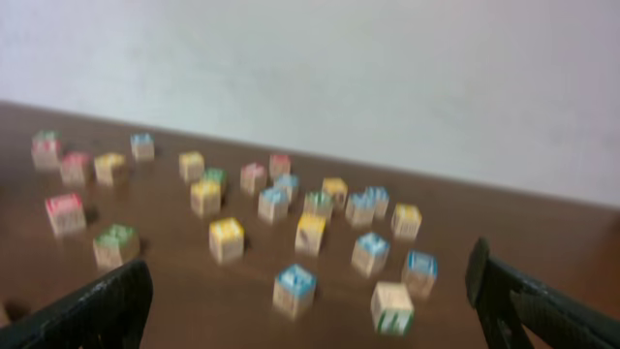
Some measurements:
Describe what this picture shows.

A blurry view of many small blocks with coloured tops scattered over a dark brown surface, with a pale wall behind and dark gripper fingers at the lower left and right edges.

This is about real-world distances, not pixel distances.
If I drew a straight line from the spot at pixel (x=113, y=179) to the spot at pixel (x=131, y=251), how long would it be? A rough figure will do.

0.17 m

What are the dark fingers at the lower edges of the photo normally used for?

They are normally used for gripping and picking up objects.

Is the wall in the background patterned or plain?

It looks plain, with no visible pattern.

